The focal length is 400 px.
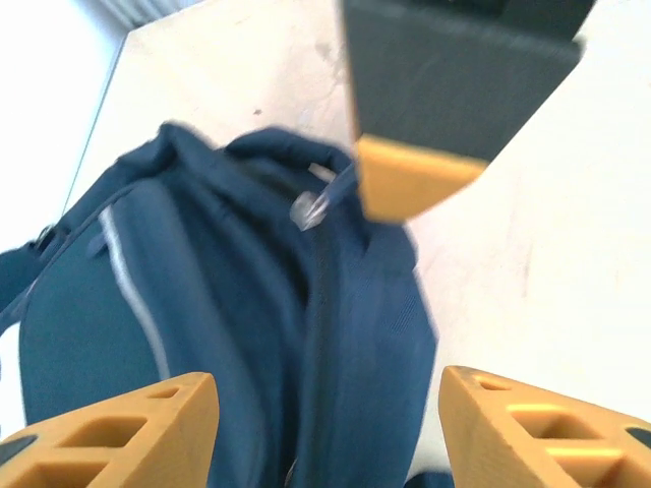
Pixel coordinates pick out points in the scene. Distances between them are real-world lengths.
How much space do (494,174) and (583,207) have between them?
5.6 centimetres

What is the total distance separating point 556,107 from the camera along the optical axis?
0.266m

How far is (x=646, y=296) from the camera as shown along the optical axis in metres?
0.205

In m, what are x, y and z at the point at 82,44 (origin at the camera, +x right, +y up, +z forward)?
(-0.349, 0.289, 0.574)

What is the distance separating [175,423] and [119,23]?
28.63 inches

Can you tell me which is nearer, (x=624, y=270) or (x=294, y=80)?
(x=624, y=270)

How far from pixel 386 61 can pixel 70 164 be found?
57.5cm

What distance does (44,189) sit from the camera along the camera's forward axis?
50.1 centimetres

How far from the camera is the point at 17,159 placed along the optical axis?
1.556 ft

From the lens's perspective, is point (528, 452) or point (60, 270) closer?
point (528, 452)

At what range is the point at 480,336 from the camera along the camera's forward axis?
0.230 metres

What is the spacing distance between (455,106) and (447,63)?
0.010 meters

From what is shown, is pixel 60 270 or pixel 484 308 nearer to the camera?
pixel 484 308

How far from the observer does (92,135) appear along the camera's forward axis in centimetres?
50.3

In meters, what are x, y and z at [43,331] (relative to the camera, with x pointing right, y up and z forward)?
(-0.194, -0.063, 0.273)

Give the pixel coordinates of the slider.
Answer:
(308, 208)

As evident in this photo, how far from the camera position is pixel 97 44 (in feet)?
1.960

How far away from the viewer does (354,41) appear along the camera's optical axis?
0.090 meters
